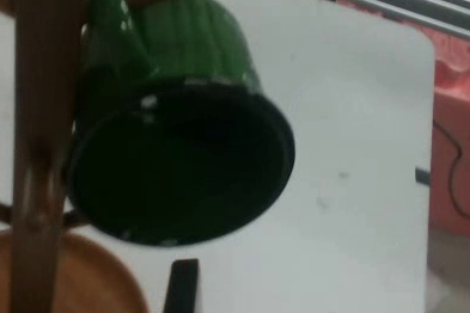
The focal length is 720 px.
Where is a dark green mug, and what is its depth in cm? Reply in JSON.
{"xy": [183, 152], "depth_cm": 34.0}
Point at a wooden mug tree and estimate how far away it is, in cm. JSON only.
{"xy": [20, 288], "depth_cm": 38.2}
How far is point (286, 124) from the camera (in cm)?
27.4
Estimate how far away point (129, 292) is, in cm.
47.9
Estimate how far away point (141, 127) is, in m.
0.344
